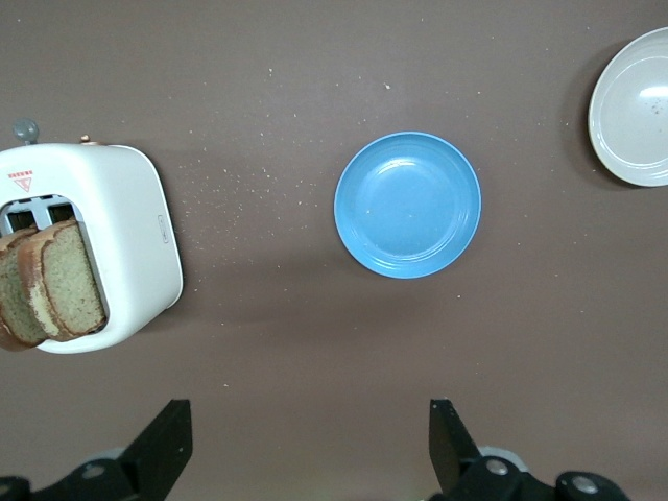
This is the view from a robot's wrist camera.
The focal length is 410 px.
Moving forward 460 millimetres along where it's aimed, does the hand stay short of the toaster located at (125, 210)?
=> no
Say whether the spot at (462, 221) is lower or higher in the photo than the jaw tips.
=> higher
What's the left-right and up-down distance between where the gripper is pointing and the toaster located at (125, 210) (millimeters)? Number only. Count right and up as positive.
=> -223, +86
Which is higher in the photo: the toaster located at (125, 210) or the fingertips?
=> the toaster located at (125, 210)
